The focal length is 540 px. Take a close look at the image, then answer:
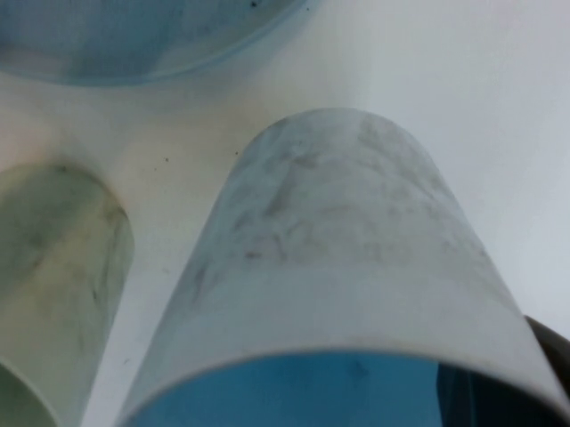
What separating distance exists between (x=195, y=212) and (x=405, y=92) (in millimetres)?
99

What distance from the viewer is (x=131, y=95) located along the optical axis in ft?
0.680

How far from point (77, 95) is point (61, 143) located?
0.023 meters

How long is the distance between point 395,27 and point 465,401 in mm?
130

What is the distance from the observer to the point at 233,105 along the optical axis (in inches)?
8.07

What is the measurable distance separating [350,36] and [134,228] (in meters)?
0.123

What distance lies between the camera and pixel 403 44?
0.185 meters

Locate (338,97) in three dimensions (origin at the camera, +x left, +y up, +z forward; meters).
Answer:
(-0.021, 0.045, 0.198)

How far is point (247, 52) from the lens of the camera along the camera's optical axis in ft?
0.634

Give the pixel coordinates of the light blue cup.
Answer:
(329, 250)

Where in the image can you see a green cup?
(53, 258)

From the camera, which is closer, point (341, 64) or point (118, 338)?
point (341, 64)

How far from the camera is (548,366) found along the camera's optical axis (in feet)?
0.301

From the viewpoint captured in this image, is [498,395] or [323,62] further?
[323,62]

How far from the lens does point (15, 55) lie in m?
0.189

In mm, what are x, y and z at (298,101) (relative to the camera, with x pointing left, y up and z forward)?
(-6, 45, 201)

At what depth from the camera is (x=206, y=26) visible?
185 mm

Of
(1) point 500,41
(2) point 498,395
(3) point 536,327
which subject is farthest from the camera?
(1) point 500,41

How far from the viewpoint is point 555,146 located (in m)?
0.196
